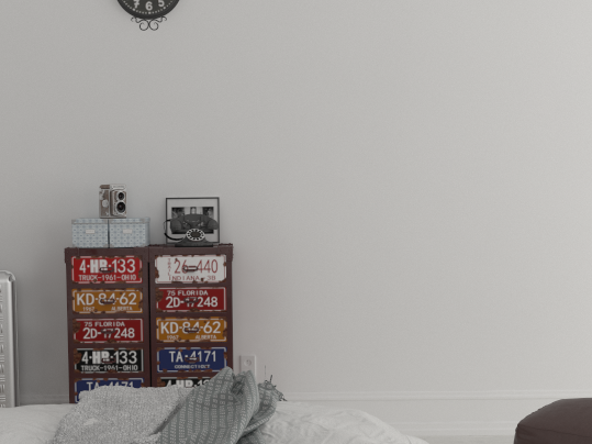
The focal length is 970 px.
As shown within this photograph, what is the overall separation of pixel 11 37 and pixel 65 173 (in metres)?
0.68

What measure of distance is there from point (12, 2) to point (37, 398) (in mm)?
1883

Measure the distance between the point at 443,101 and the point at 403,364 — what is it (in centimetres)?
126

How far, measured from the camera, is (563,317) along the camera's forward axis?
474cm

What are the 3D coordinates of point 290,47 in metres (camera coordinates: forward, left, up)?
(4.63, 0.03, 0.82)

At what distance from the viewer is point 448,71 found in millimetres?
4672

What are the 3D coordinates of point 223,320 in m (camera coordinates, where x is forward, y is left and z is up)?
(4.36, 0.33, -0.44)

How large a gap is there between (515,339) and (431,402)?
50 centimetres

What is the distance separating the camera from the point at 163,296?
4341mm

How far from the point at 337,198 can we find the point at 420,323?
717mm

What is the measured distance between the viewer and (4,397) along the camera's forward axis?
4.34m

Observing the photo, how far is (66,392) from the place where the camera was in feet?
15.1

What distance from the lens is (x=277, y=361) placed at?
15.3ft

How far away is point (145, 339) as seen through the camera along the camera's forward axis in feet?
14.2

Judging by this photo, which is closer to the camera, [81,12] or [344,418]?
[344,418]

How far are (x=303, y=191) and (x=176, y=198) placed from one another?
0.61 metres

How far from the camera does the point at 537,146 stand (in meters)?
4.71

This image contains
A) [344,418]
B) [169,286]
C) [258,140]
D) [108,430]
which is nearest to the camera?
[108,430]

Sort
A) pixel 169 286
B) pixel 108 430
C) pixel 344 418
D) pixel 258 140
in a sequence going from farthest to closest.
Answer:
pixel 258 140
pixel 169 286
pixel 344 418
pixel 108 430

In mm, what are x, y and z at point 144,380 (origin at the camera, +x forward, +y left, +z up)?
(4345, 685, -718)

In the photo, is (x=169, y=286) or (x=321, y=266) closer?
(x=169, y=286)

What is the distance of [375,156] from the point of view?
4.66m
